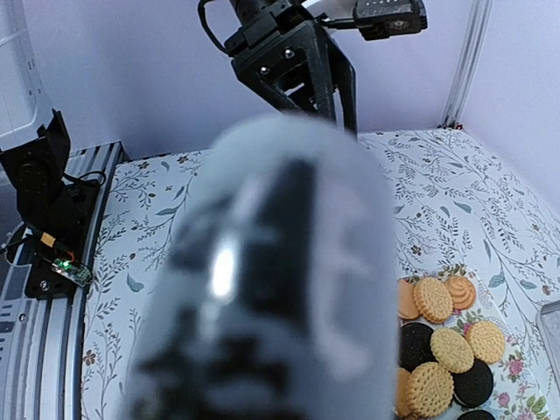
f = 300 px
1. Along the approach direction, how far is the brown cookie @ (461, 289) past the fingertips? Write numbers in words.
fourteen centimetres
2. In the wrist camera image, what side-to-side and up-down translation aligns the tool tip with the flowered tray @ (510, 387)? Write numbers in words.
right: twenty-two centimetres, down: fifteen centimetres
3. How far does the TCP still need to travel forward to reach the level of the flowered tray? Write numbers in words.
four centimetres
